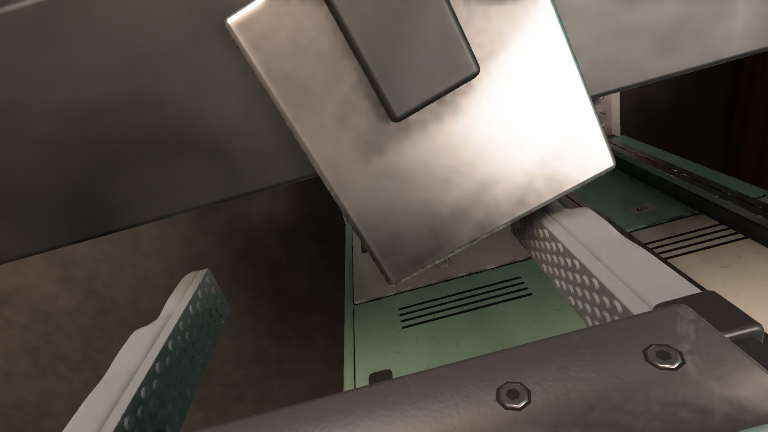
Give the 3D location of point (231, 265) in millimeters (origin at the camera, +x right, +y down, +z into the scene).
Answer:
(-390, 126, 1041)

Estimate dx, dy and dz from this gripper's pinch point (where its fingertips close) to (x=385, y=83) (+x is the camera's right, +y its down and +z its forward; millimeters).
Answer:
(8, -43, -59)

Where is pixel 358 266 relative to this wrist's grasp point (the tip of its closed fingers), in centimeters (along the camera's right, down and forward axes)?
(-2.9, 6.1, 44.1)

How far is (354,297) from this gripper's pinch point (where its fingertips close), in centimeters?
38.8

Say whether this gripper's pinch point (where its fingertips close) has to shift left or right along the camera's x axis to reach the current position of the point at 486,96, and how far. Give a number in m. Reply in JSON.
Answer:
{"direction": "right", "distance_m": 0.033}

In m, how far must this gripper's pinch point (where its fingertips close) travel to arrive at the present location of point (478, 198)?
0.057

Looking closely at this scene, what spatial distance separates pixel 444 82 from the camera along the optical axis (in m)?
0.093

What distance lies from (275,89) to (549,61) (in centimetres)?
6.6

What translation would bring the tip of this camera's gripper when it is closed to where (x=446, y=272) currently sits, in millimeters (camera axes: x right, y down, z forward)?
(88, 60, 372)

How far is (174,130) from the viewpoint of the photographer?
108mm

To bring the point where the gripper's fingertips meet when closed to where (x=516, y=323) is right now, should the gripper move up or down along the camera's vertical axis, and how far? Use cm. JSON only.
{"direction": "down", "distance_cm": 9.7}

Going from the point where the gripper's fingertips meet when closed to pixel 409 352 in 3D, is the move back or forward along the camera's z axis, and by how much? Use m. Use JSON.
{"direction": "forward", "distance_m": 0.266}

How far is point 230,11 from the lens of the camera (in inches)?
3.82

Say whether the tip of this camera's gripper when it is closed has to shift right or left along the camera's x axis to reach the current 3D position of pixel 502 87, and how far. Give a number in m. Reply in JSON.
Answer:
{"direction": "right", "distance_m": 0.037}

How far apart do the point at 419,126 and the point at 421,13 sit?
25 mm

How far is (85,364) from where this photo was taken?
1.135m

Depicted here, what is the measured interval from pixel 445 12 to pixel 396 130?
1.12 inches

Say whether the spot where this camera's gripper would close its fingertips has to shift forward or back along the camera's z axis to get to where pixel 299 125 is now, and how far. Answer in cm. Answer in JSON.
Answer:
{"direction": "back", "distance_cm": 5.2}

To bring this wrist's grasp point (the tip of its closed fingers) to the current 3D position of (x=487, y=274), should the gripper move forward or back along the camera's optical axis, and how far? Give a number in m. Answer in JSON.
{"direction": "forward", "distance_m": 0.346}

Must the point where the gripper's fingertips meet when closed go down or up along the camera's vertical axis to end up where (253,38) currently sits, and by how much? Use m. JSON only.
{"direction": "up", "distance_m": 0.053}
